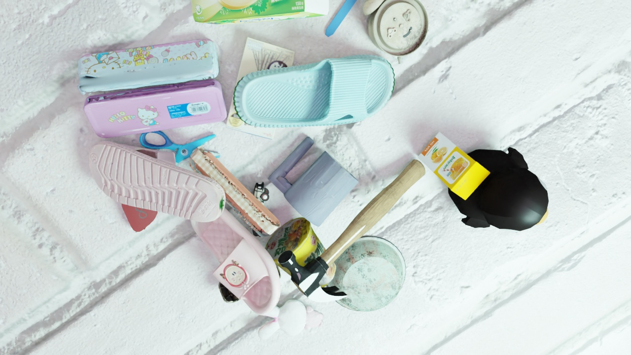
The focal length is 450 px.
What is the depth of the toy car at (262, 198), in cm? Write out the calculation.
Opposite edges: (261, 182), (260, 237)
Actual size ≈ 9.6 cm
Apparent size = √((261 − 260)² + (237 − 182)²) = 55 px
Distance = focal length × actual size / apparent size = 450 × 9.6 / 55 = 78.5 cm
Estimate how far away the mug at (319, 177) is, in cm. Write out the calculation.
Opposite edges: (286, 158), (338, 205)
Actual size ≈ 12.0 cm
Apparent size = √((338 − 286)² + (205 − 158)²) = 70 px
Distance = focal length × actual size / apparent size = 450 × 12.0 / 70 = 77.1 cm
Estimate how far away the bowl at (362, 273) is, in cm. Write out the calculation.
Opposite edges: (328, 283), (403, 283)
Actual size ≈ 14.1 cm
Apparent size = 403 − 328 = 75 px
Distance = focal length × actual size / apparent size = 450 × 14.1 / 75 = 84.6 cm
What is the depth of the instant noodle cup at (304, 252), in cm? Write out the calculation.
Opposite edges: (284, 223), (323, 286)
Actual size ≈ 13.1 cm
Apparent size = √((323 − 284)² + (286 − 223)²) = 74 px
Distance = focal length × actual size / apparent size = 450 × 13.1 / 74 = 79.7 cm
